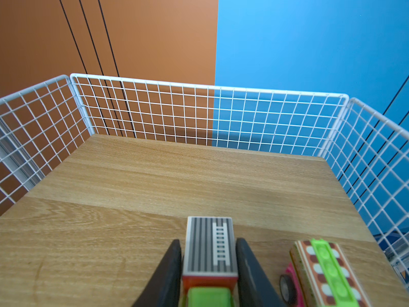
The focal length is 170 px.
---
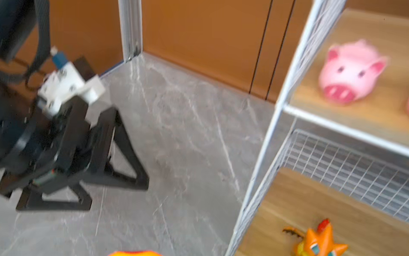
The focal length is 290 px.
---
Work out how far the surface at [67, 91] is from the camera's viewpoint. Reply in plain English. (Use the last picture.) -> 27.1cm.
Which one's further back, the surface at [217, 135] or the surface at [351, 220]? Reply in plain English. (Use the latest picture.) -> The surface at [217, 135] is further.
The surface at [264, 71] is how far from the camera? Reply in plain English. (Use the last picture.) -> 65.6cm, roughly.
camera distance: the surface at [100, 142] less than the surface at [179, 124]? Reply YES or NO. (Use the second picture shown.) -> YES
